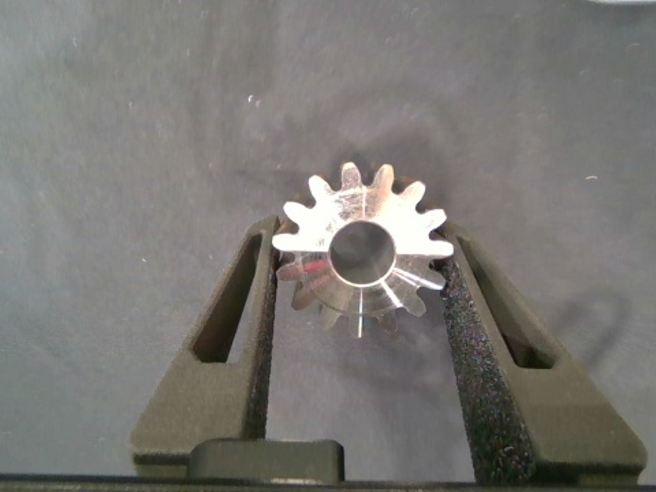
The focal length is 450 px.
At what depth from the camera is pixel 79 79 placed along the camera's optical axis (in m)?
0.161

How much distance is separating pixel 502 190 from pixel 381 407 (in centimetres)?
9.8

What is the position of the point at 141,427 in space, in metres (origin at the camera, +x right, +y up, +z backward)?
(-0.028, -0.027, -0.065)

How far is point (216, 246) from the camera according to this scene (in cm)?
17.1

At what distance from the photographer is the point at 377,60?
0.520 ft

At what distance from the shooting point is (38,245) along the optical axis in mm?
171

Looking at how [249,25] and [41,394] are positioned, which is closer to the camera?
[249,25]

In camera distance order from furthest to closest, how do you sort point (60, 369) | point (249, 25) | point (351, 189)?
point (60, 369) > point (249, 25) > point (351, 189)

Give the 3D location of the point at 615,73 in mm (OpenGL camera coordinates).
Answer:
(102, 61, -158)

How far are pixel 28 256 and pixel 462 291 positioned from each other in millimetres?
166

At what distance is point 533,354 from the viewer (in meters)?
0.084

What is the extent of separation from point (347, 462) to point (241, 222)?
0.358 feet

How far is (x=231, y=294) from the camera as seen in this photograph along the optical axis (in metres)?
0.092

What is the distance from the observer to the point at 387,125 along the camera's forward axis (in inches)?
6.39

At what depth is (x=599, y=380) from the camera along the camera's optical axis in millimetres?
178

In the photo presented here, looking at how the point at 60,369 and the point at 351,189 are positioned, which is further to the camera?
the point at 60,369

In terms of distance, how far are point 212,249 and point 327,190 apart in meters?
0.081

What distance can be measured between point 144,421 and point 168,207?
0.115m

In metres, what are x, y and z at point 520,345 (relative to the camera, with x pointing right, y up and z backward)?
(0.038, -0.019, -0.088)

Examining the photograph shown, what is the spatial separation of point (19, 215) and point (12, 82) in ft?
0.163

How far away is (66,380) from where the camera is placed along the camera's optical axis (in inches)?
7.11

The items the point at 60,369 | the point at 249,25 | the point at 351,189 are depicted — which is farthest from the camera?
the point at 60,369
